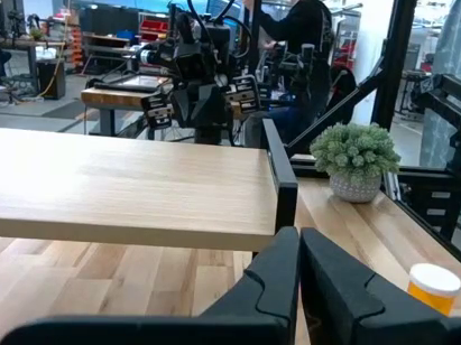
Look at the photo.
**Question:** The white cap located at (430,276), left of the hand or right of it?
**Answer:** To grasp the white cap located at (430,276), the jaws have to slide right.

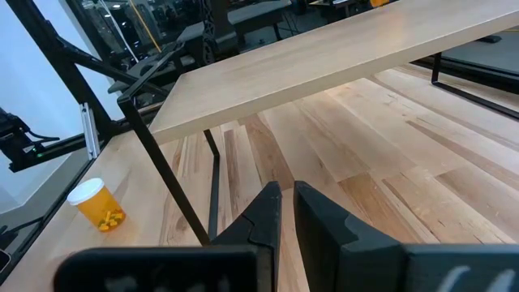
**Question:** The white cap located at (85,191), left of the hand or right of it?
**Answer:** To grasp the white cap located at (85,191), the jaws have to slide left.

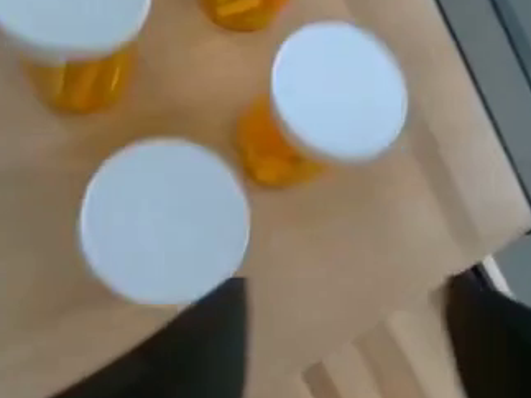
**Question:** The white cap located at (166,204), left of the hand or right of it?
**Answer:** To grasp the white cap located at (166,204), the jaws have to slide left.

